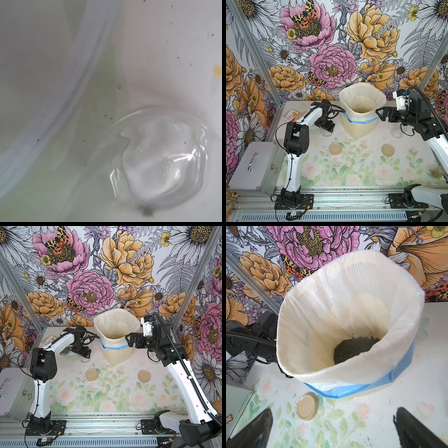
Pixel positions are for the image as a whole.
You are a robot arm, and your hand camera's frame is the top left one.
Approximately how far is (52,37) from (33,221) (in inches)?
4.89

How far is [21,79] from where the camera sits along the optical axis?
0.435 ft

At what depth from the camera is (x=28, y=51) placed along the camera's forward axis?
127 mm

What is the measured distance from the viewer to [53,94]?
0.430 feet

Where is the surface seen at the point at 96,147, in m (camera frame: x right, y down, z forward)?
(-0.008, 0.022, 0.136)

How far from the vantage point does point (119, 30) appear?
0.370 ft

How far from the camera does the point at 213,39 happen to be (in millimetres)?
103

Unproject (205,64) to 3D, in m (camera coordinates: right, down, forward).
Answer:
(0.055, -0.026, 0.107)

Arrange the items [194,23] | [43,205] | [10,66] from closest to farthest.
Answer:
[194,23] < [10,66] < [43,205]

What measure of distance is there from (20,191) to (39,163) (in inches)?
1.06

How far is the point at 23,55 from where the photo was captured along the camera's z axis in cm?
12.8

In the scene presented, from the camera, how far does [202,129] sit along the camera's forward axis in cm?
11.8

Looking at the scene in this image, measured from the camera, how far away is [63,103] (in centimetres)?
13.2

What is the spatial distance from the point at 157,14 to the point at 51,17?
57 millimetres

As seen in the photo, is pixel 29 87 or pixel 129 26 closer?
pixel 129 26

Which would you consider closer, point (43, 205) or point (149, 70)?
point (149, 70)

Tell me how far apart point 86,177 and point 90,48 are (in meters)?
0.078
